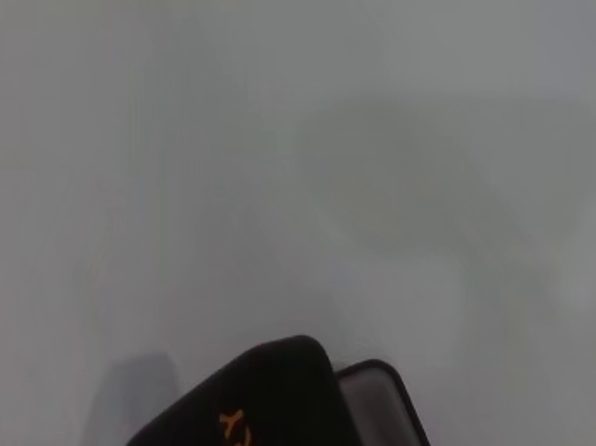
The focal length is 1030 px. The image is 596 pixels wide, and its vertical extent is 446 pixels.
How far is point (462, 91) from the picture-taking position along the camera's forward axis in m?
0.352

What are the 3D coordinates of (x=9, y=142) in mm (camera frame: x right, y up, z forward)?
(-85, 24, 306)

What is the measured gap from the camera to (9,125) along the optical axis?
0.308m

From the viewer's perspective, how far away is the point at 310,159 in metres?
0.327

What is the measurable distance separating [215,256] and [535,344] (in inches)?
3.97

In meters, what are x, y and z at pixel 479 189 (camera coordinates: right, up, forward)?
(0.059, 0.011, 0.336)

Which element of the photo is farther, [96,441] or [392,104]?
[392,104]

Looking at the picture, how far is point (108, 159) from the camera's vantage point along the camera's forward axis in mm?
311

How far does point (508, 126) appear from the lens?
0.350m

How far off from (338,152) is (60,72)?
90 mm

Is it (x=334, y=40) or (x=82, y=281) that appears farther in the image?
(x=334, y=40)

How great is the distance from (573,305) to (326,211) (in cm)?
8.3

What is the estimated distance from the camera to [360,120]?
338 mm

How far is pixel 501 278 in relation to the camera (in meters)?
0.324

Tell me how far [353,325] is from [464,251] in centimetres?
4.6

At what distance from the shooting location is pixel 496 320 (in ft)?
1.044

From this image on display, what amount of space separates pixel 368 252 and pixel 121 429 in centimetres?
9.0

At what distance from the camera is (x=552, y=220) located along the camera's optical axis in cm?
33.8

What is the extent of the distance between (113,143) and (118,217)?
0.080 ft

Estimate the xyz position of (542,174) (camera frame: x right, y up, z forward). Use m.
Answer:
(0.082, 0.016, 0.345)
